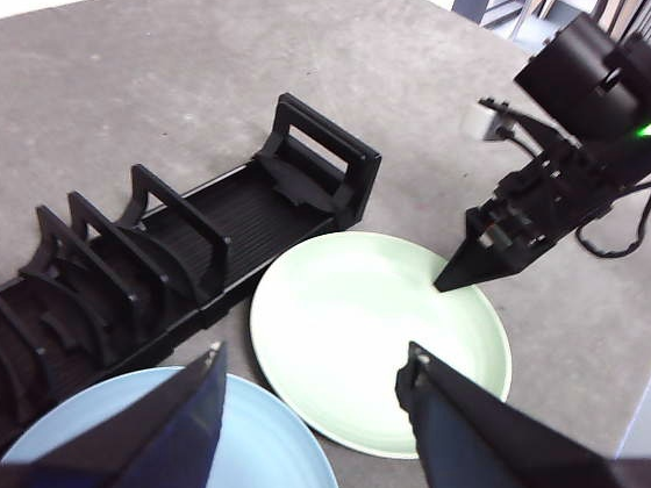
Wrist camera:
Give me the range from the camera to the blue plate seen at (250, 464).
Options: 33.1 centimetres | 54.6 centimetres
33.1 centimetres
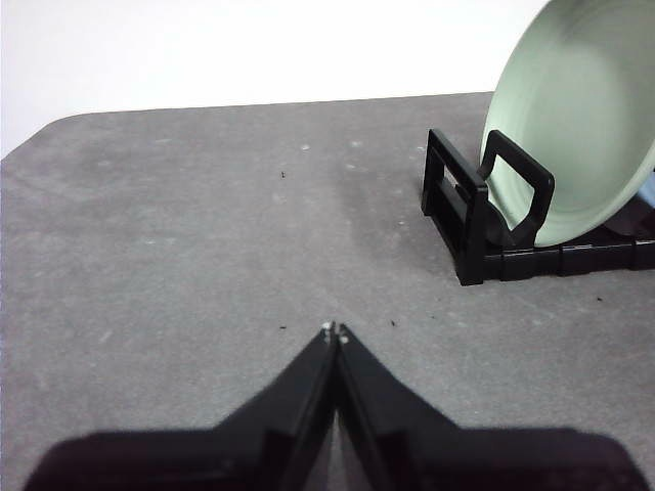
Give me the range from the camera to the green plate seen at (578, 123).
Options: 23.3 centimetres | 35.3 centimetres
35.3 centimetres
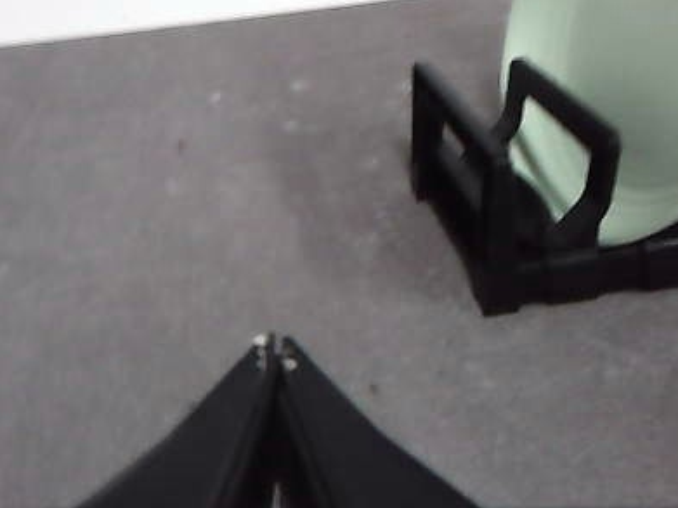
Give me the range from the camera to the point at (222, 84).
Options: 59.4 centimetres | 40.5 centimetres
59.4 centimetres
